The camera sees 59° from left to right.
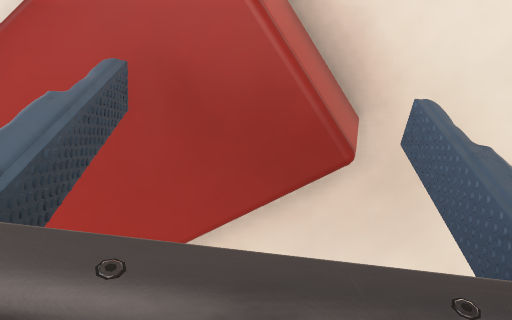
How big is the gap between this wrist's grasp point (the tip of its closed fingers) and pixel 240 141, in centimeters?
5.9

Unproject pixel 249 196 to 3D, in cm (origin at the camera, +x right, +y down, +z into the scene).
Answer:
(-0.4, 2.2, 27.6)

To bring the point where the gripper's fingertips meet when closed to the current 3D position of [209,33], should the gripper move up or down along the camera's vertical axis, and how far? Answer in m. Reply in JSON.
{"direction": "up", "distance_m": 0.041}

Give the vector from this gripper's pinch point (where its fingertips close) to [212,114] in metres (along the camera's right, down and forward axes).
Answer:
(-0.031, 0.000, 0.052)

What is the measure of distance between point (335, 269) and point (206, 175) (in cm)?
20.3

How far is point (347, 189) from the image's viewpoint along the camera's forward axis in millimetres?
342

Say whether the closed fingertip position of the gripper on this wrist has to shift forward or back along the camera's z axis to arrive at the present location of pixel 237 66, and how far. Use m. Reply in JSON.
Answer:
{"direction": "forward", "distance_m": 0.036}

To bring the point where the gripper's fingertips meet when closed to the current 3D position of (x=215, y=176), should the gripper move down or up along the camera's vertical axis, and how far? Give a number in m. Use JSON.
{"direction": "down", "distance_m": 0.036}

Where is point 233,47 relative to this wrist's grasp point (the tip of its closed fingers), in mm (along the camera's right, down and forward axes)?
(-18, -34, 32)

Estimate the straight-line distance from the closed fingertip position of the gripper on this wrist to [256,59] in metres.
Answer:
0.04

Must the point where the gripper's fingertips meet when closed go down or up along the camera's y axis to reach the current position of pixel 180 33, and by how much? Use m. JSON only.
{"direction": "up", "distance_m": 0.043}

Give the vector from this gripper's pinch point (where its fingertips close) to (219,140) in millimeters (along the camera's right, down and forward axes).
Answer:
(-28, 14, 58)

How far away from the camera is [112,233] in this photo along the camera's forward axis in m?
0.32

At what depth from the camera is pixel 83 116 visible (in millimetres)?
152

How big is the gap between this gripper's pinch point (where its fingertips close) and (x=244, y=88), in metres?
0.04

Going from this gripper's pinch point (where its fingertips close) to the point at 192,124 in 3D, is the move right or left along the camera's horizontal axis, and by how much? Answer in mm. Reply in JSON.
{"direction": "left", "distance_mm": 43}

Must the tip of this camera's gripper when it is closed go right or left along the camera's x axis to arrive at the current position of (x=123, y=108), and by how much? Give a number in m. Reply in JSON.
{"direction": "left", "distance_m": 0.065}

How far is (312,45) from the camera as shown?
29.3 cm
